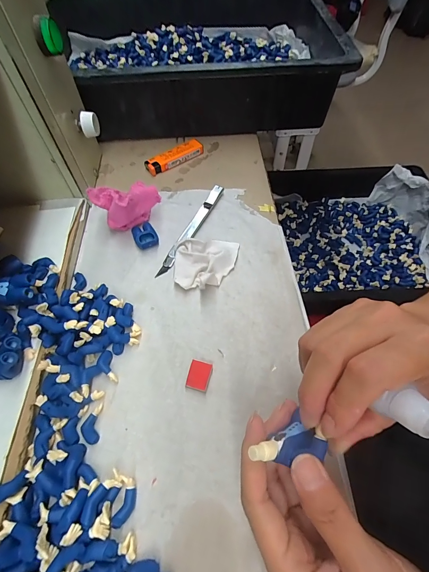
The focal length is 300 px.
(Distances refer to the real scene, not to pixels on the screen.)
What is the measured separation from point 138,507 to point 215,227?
260 millimetres

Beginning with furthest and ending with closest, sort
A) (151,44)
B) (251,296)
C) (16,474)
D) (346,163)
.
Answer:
(346,163)
(151,44)
(251,296)
(16,474)

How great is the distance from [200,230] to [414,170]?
20.82 inches

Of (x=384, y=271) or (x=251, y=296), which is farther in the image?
(x=384, y=271)

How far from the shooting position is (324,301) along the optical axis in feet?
1.503

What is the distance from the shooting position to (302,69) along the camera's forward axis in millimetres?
349

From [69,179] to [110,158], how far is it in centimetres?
10.7

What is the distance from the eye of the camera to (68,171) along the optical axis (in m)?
0.314

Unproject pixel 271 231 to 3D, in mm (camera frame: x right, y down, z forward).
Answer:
(62, -61, 331)

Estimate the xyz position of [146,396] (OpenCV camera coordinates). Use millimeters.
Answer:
(-55, 89, 244)

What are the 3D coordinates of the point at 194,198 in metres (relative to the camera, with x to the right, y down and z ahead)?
(-0.024, -0.105, 0.360)

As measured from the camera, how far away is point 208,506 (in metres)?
0.204

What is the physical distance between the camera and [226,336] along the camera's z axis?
0.880 ft

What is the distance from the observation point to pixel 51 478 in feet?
0.667

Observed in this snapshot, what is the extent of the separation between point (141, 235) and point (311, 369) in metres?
0.228

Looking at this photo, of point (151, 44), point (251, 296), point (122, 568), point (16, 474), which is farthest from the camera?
point (151, 44)

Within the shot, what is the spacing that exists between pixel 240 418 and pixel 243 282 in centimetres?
12.6

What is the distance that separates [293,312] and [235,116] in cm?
28.8

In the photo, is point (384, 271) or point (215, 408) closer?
point (215, 408)

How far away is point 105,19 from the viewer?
20.47 inches

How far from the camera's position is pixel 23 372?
238 mm

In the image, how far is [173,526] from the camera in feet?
0.654
